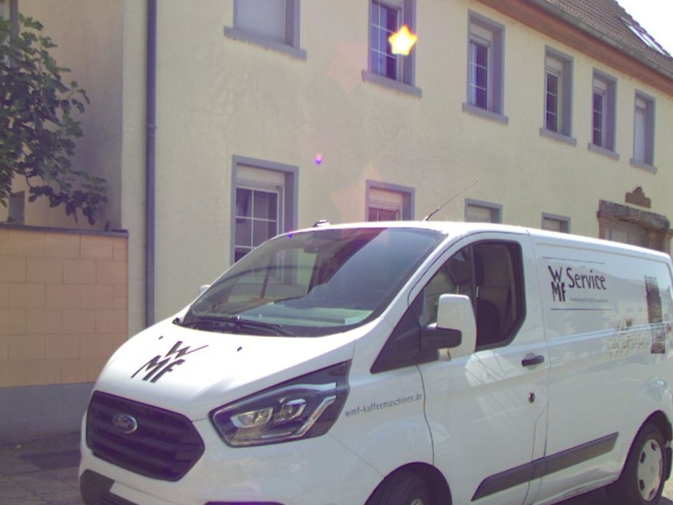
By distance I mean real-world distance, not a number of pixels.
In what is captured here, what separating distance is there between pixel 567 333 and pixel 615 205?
40.3ft

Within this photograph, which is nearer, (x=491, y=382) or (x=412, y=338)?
(x=412, y=338)

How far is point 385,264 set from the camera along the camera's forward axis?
17.7ft

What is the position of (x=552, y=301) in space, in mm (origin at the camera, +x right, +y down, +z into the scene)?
(1290, 296, 4515)

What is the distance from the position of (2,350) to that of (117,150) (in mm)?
2402

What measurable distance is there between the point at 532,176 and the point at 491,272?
932 centimetres

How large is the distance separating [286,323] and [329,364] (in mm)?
500

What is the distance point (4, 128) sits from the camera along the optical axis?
6.83m

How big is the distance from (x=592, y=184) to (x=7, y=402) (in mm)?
12216

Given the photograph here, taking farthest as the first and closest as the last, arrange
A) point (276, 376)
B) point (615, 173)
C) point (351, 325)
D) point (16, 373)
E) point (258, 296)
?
point (615, 173), point (16, 373), point (258, 296), point (351, 325), point (276, 376)

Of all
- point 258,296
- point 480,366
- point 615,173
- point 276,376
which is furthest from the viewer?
point 615,173

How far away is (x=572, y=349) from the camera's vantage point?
4.54 meters

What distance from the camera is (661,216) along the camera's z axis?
17601 millimetres

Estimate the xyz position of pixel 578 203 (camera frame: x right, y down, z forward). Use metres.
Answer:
(4.67, -0.89, 14.86)

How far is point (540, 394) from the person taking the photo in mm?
4252

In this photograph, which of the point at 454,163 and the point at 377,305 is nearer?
the point at 377,305

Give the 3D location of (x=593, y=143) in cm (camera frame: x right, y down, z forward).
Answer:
(507, -205, 1527)

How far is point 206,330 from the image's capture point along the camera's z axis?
3.80m

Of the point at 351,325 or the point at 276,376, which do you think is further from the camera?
the point at 351,325

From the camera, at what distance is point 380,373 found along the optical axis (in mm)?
3385

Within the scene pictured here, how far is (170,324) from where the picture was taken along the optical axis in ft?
13.7

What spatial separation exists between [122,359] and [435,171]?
8.34m

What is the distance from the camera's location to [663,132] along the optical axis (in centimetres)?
1765
